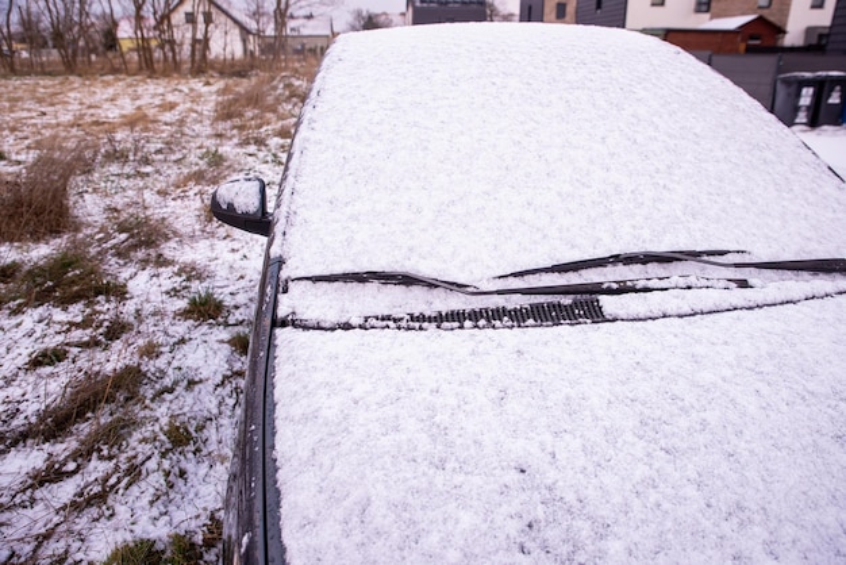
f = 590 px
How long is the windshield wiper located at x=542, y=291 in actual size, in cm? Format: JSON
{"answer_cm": 78.0}
